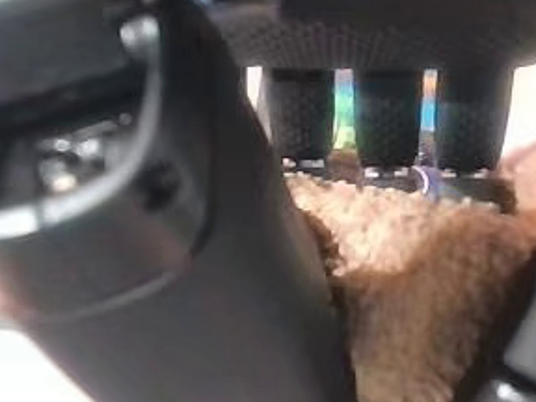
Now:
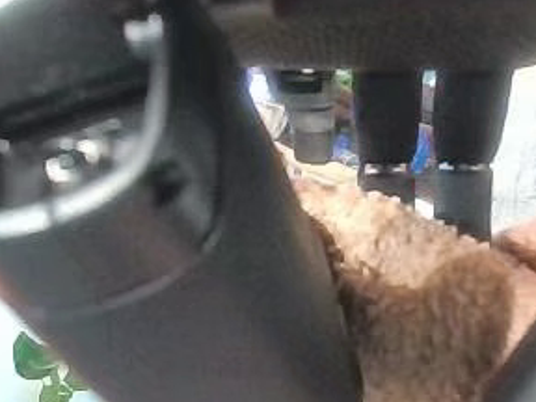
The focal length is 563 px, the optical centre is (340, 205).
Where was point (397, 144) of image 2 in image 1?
[397, 147]
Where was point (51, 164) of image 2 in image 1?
moved
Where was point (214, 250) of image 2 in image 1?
on the gripper
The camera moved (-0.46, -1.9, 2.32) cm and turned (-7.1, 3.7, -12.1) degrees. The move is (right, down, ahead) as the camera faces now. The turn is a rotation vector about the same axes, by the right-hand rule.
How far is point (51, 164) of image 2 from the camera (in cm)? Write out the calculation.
Match in image 1: it moved, so can't triangulate
Depth ≈ 5.3 cm
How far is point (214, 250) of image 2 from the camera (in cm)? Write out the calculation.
Match in image 1: it moves with the camera, so can't triangulate
Depth ≈ 6.4 cm
